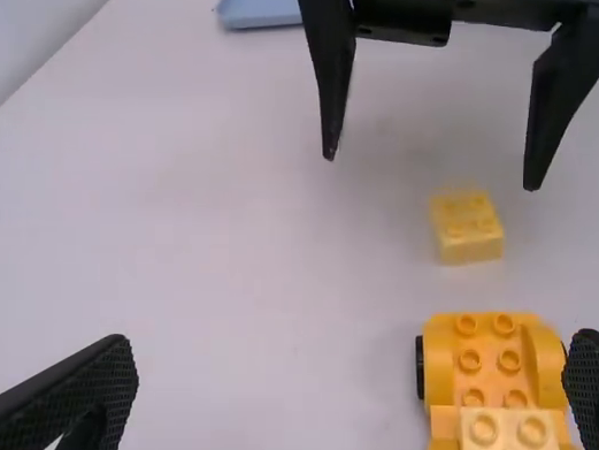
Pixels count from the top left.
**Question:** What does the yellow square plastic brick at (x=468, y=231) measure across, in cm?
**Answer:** 3.4

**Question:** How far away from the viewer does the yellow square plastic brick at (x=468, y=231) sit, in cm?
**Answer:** 23.7

